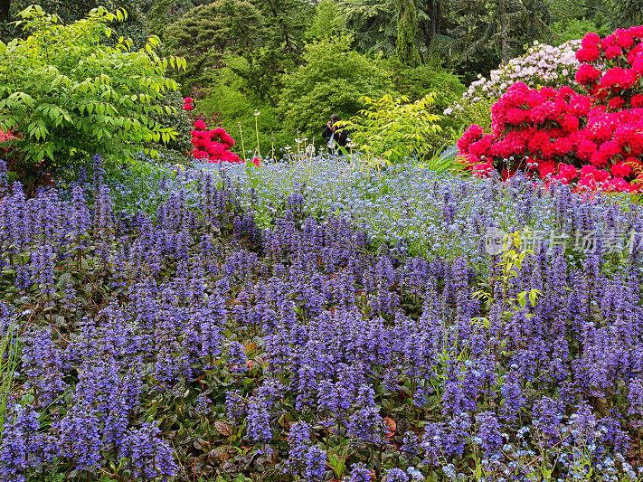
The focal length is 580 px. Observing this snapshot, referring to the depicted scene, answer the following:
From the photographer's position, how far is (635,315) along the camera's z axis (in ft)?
12.6

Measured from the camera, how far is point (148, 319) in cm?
378

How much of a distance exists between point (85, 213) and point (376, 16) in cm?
2083

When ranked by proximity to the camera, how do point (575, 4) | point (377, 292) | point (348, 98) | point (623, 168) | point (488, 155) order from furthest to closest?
point (575, 4)
point (348, 98)
point (488, 155)
point (623, 168)
point (377, 292)

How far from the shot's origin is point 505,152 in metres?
8.47

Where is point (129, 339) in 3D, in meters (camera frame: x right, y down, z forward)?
(-1.20, 0.62, 3.65)

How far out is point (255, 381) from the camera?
3.55m

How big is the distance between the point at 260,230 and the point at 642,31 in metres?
6.88

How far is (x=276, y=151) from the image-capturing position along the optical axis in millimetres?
19444

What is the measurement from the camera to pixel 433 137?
44.3ft

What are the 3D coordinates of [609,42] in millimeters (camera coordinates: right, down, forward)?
(4472, -3080, 9045)

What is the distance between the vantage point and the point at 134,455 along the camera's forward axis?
2.61 metres

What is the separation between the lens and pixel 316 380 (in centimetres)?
322

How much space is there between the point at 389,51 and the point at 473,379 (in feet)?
69.0

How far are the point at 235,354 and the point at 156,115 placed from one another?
1012 cm

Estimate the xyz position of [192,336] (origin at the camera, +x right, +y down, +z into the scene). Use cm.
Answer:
(-78, 58, 351)

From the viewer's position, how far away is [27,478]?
2.74 meters

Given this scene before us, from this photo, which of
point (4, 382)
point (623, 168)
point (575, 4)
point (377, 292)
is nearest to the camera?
point (4, 382)

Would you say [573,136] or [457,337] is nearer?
[457,337]

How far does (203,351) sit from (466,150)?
7384mm

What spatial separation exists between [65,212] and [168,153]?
734 centimetres

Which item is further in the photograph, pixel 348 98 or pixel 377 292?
pixel 348 98

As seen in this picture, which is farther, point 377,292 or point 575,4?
point 575,4
